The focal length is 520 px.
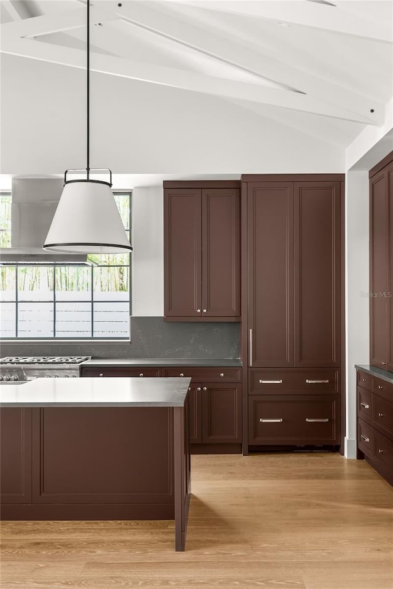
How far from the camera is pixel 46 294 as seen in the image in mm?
6016

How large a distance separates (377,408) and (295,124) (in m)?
2.74

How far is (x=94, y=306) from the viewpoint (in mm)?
5984

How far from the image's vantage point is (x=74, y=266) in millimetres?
5840

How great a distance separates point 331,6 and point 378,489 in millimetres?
3394

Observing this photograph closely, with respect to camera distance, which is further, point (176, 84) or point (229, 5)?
point (176, 84)

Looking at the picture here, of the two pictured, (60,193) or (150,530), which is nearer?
(150,530)

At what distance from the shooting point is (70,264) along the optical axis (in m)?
5.36

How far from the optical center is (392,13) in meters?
2.80

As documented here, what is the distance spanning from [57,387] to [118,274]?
254cm

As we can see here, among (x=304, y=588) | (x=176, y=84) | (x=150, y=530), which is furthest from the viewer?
(x=176, y=84)

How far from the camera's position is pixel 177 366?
5.09m

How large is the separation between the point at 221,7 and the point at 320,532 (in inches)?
128

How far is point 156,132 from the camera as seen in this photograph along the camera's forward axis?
5.12 meters

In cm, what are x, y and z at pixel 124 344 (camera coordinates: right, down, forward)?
(-80, 55, 573)

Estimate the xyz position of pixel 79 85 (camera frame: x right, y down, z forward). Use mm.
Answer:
(-1158, -2073, 5148)

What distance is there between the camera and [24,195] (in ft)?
17.0

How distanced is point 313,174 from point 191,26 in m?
1.83

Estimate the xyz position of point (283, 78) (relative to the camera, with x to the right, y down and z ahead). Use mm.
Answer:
(676, -1682, 4047)

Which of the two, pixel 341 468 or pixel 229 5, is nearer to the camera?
pixel 229 5

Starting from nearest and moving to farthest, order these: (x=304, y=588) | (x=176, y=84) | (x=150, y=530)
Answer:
(x=304, y=588)
(x=150, y=530)
(x=176, y=84)

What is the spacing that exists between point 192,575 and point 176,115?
4050 mm

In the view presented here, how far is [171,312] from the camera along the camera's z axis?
532cm
